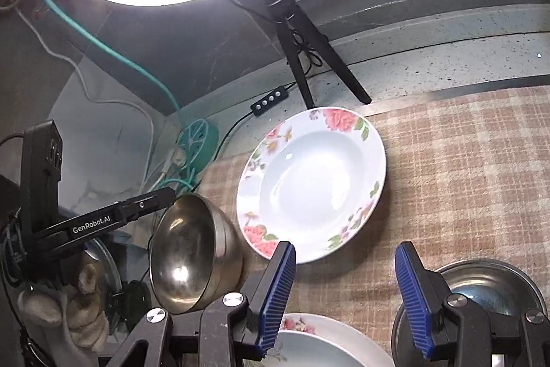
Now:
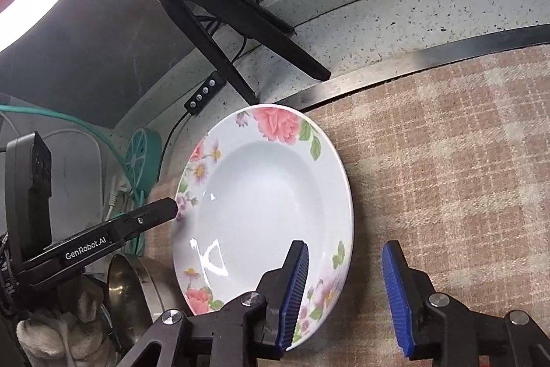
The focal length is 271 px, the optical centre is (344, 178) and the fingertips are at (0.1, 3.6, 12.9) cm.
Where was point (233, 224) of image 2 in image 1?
[291, 183]
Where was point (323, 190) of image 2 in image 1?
[366, 158]
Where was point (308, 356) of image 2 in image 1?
[335, 277]
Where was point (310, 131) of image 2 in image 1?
[363, 124]
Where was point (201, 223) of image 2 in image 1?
[265, 181]
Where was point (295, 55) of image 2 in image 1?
[350, 82]
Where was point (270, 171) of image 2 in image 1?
[327, 149]
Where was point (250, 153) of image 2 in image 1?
[315, 137]
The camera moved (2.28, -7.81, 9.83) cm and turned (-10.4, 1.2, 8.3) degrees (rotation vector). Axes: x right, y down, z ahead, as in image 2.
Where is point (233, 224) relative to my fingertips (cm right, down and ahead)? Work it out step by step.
Same point in image 1: (291, 183)
Lens distortion: small
Corrected for the turn = (291, 183) rotated by (10.4, -1.2, -8.3) degrees = (282, 142)
Parallax in y = 142 - 224 = -82 px
Pixels from centre = 142 - 178 = -36 px
Depth = (focal length * move down - pixels from centre * move ahead) / parallax = (271 * (-7.81) - (-36) * 9.83) / (-82) = (-2116.51 - (-353.88)) / (-82) = -1762.63 / (-82) = 21.5 cm
Right of the camera ≈ -9.6 cm
Down from the camera ≈ 3.9 cm
From the fingertips = (right, down, depth) - fingertips = (-9.6, 3.9, 21.5) - (0.1, 3.6, 12.9) = (-9.7, 0.3, 8.6) cm
Between the fingers? no
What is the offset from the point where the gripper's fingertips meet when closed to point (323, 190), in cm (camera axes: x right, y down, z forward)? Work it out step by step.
Same point in image 1: (366, 158)
Lens distortion: small
Corrected for the turn = (366, 158) rotated by (10.4, -1.2, -8.3) degrees = (354, 105)
Parallax in y = 105 - 190 = -85 px
Pixels from centre = 105 - 178 = -73 px
Depth = (focal length * move down - pixels from centre * move ahead) / parallax = (271 * (-7.81) - (-73) * 9.83) / (-85) = (-2116.51 - (-717.59)) / (-85) = -1398.92 / (-85) = 16.5 cm
Right of the camera = (x - centre x) * depth / focal length = (323 - 344) * 16.5 / 271 = -1.3 cm
Down from the camera = (y - centre y) * depth / focal length = (190 - 178) * 16.5 / 271 = 0.7 cm
From the fingertips = (right, down, depth) - fingertips = (-1.3, 0.7, 16.5) - (0.1, 3.6, 12.9) = (-1.4, -2.9, 3.6) cm
Between the fingers? no
